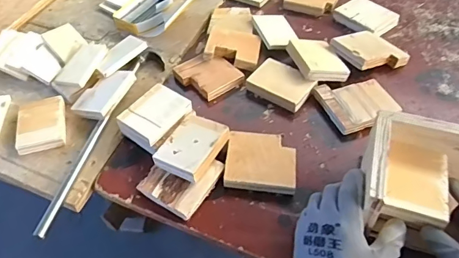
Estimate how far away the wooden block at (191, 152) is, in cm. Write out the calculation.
Edge pixels: (211, 120), (171, 174)
Real span ~ 9.2 cm
Span in pixels = sqrt((211 - 171)**2 + (174 - 120)**2) = 67 px
Focal length ~ 410 px
Depth = focal length * real span / span in pixels = 410 * 9.2 / 67 = 56.3 cm
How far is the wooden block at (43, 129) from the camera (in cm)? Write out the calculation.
Edge pixels: (40, 99), (40, 151)
Real span ~ 8.2 cm
Span in pixels = 151 - 99 = 52 px
Depth = focal length * real span / span in pixels = 410 * 8.2 / 52 = 64.7 cm
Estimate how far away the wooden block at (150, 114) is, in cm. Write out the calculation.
Edge pixels: (176, 92), (131, 140)
Real span ~ 9.9 cm
Span in pixels = sqrt((176 - 131)**2 + (140 - 92)**2) = 66 px
Depth = focal length * real span / span in pixels = 410 * 9.9 / 66 = 61.5 cm
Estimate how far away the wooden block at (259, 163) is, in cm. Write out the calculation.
Edge pixels: (224, 164), (296, 164)
Real span ~ 9.8 cm
Span in pixels = 296 - 224 = 72 px
Depth = focal length * real span / span in pixels = 410 * 9.8 / 72 = 55.8 cm
